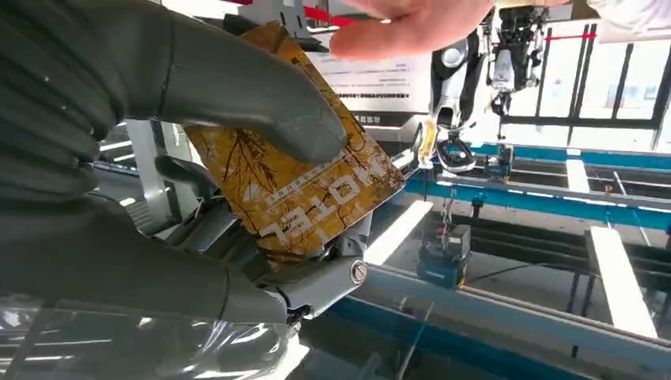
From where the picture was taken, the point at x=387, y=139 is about 740.1 cm away.
